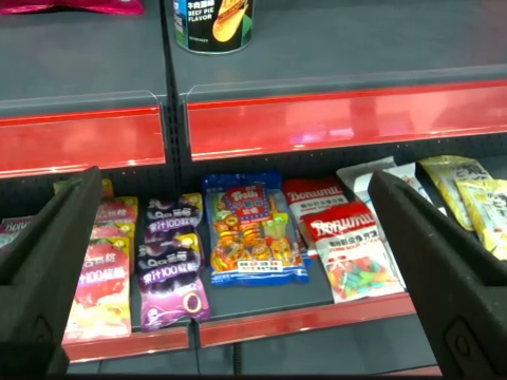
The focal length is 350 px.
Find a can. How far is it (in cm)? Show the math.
Pixel: (213, 21)
Edges: (174, 27), (251, 27)
Size in pixels = 251 − 174 = 77 px
Real size ≈ 6.2 cm
Distance = focal length × real size ÷ size in pixels = 350 × 6.2 ÷ 77 = 28.2 cm
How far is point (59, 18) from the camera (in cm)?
33.5
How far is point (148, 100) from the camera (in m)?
0.228
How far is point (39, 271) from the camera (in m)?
0.080
